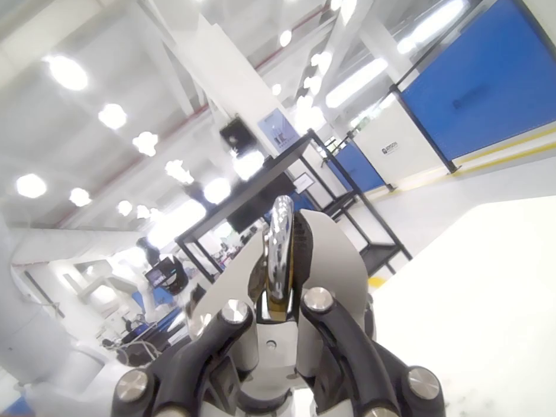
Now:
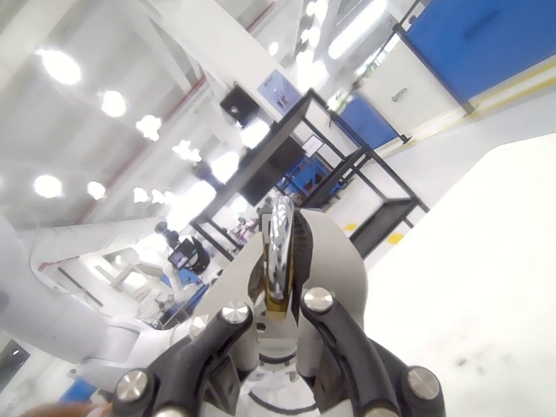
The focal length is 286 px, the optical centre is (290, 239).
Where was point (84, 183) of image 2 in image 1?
[69, 188]
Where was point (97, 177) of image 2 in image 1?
[84, 184]
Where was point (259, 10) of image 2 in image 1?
[268, 53]
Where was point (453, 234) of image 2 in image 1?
[438, 280]
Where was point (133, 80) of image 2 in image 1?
[137, 97]
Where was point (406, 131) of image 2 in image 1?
[392, 180]
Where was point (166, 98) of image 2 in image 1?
[167, 118]
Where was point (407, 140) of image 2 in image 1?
[393, 189]
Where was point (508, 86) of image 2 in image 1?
[489, 151]
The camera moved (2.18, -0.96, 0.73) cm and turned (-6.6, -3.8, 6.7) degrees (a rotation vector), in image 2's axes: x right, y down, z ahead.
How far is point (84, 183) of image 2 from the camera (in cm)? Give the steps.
Same point in image 1: (69, 188)
Lens distortion: too large to triangulate
Estimated depth ≈ 400.8 cm
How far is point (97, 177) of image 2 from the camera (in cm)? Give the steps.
Same point in image 1: (84, 184)
Lens distortion: too large to triangulate
Estimated depth ≈ 416.5 cm
